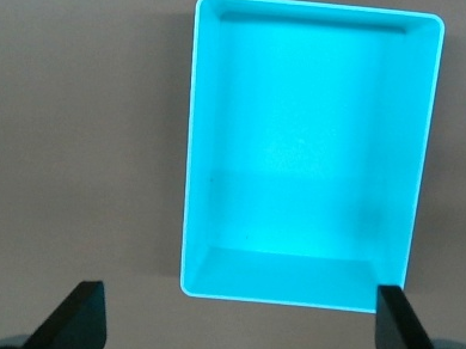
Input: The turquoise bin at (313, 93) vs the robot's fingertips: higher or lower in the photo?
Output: higher
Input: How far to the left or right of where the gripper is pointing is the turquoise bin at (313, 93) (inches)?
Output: right: 2.4
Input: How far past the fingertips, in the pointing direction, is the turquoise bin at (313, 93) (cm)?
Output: 39.7
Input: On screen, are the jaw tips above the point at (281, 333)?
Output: yes
